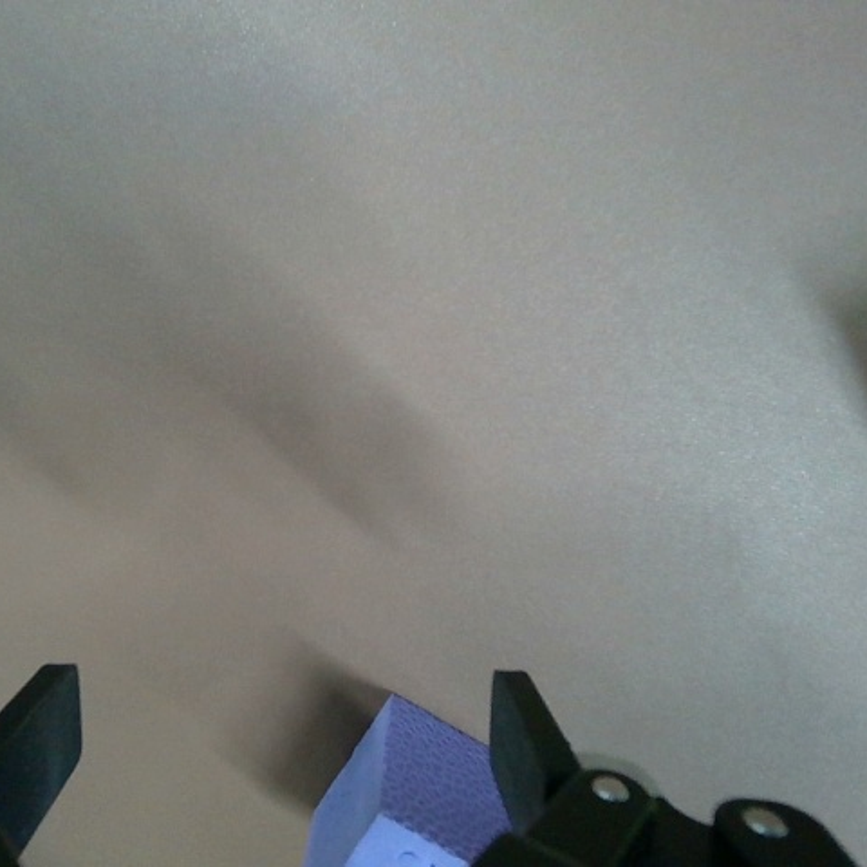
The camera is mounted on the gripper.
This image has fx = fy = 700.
Q1. How far does the hand need to go straight ahead to be even with the purple block at 416,802? Use centimetres. Tell me briefly.
A1. Estimated 3.6 cm.

Q2. Should the end effector go left or right so it's aligned with the purple block at 416,802? Tell me briefly.
A2. Right, as far as I can tell.

Q3. In the hand cam, gripper up or down to aim squarely at the purple block at 416,802? Tell me briefly.
A3. Down, in the camera frame.

